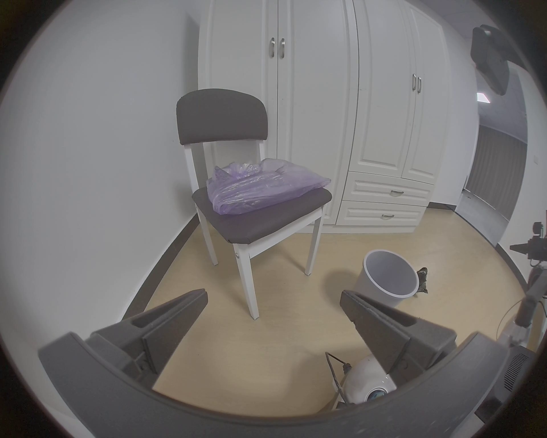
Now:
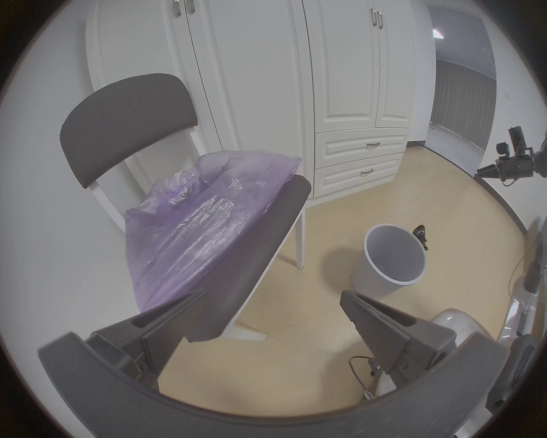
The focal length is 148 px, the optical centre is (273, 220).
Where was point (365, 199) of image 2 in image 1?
[381, 240]
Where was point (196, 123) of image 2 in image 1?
[265, 138]
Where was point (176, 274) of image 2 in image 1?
[245, 195]
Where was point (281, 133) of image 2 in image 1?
[322, 164]
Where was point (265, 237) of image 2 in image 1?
[294, 207]
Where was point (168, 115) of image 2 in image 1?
[250, 126]
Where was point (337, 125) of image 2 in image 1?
[367, 168]
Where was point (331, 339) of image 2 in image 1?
[314, 340]
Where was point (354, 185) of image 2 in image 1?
[374, 226]
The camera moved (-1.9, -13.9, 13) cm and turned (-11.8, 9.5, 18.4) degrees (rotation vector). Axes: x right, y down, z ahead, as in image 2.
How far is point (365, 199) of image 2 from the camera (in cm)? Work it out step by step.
Same point in image 1: (381, 240)
Lens distortion: too large to triangulate
Depth ≈ 88.9 cm
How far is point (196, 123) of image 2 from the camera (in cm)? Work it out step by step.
Same point in image 1: (265, 138)
Lens distortion: too large to triangulate
Depth ≈ 39.7 cm
